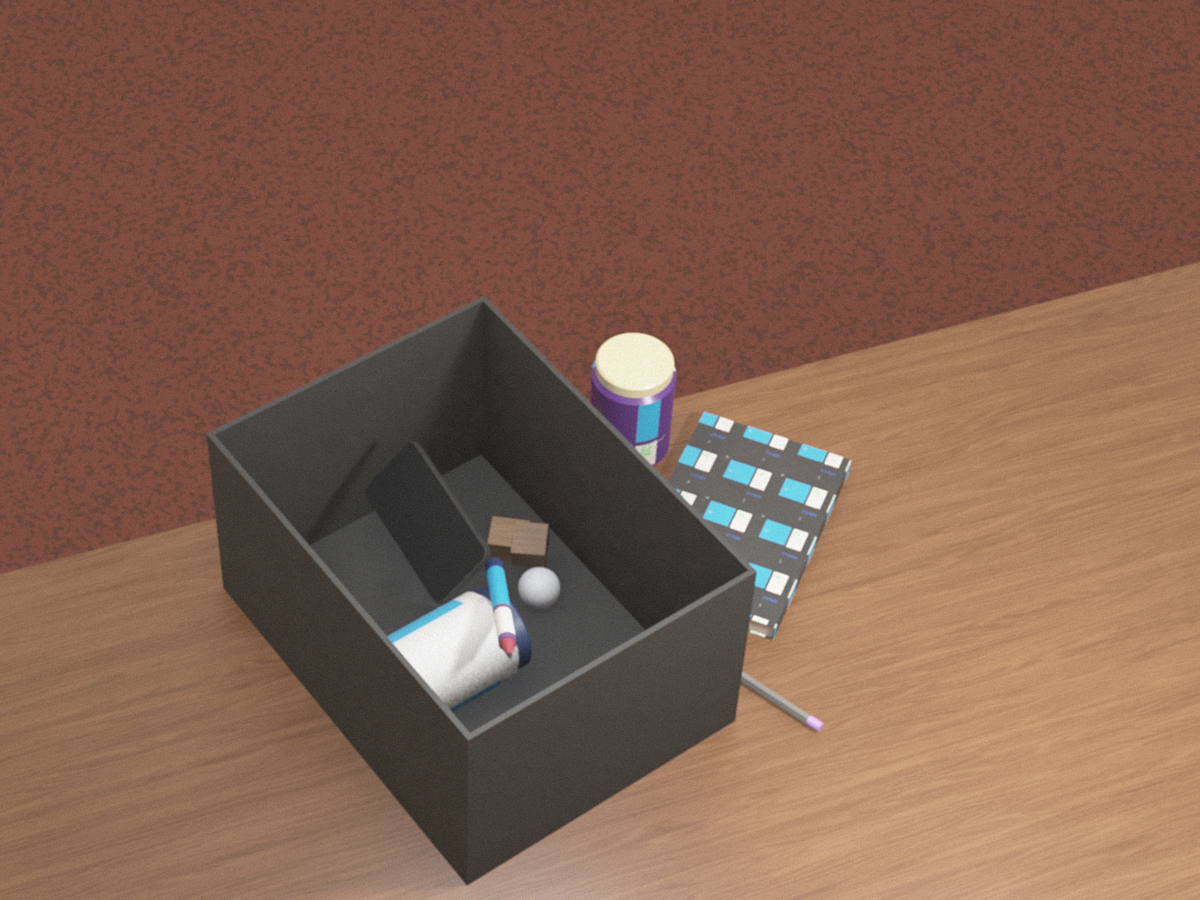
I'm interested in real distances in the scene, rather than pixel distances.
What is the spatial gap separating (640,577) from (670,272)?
1300mm

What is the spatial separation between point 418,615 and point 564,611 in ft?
0.451

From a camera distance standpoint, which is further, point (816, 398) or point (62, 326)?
point (62, 326)

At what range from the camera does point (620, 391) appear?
7.932 ft

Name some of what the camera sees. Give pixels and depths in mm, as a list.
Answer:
- phone [427, 523]: 2317 mm
- cube [529, 544]: 2350 mm

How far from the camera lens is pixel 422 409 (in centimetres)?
239.4

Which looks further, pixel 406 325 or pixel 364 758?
pixel 406 325

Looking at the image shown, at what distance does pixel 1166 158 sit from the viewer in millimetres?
3782

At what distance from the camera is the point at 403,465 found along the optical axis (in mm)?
2345

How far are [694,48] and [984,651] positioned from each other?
1.740 meters

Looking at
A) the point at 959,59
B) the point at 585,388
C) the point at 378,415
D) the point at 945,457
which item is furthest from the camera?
the point at 959,59

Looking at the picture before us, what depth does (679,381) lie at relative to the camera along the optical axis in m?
3.437

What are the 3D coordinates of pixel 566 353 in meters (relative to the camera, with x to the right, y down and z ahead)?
(-0.046, -0.132, 3.462)

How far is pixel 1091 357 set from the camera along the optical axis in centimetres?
263.8

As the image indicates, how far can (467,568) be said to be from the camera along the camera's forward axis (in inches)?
89.80

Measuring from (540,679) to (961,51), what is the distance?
6.244 feet

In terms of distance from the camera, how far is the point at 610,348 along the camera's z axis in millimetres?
2444

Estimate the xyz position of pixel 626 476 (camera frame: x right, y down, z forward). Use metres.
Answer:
(0.024, 0.024, 2.260)
